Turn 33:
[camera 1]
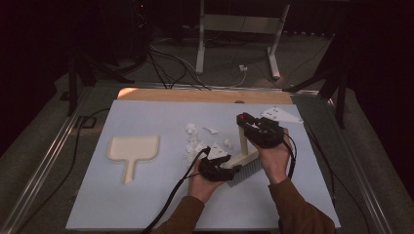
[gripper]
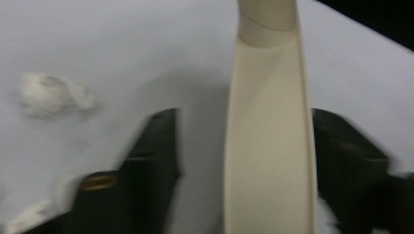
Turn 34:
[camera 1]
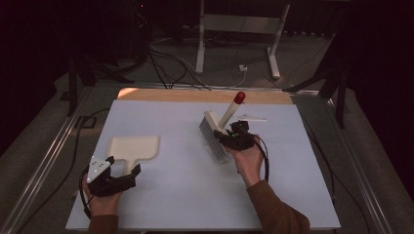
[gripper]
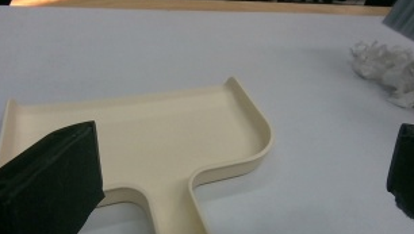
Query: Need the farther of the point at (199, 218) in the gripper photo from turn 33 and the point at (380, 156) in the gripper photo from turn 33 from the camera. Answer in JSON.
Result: {"result": "point at (199, 218) in the gripper photo from turn 33"}
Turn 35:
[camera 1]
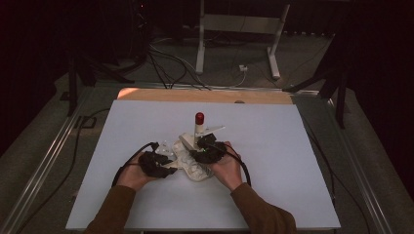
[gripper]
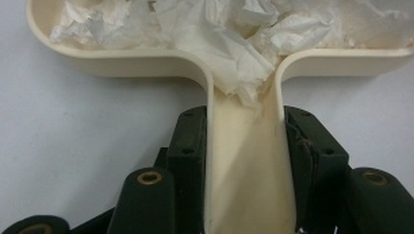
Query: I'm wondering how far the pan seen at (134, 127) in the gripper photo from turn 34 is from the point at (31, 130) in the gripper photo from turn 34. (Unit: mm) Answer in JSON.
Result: {"result_mm": 70}
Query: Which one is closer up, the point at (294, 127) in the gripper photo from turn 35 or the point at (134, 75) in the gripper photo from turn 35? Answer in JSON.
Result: {"result": "point at (294, 127) in the gripper photo from turn 35"}
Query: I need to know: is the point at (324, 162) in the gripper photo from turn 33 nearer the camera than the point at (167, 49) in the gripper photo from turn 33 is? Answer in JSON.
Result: {"result": true}
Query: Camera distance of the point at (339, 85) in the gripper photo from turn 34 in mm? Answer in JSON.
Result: {"result_mm": 308}
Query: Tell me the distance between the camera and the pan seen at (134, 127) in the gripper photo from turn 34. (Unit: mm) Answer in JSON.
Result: {"result_mm": 223}
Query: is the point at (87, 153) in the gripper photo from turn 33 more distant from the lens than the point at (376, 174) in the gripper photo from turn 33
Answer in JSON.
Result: {"result": true}
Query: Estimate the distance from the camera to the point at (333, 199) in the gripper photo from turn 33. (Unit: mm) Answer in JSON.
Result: {"result_mm": 82}
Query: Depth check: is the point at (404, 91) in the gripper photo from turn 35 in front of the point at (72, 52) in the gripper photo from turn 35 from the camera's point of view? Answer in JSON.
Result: {"result": false}
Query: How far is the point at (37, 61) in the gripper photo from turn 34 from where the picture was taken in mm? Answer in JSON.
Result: {"result_mm": 277}
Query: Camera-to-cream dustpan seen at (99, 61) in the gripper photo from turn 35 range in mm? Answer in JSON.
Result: {"result_mm": 101}
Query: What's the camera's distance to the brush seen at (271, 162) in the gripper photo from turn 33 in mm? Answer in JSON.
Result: {"result_mm": 80}
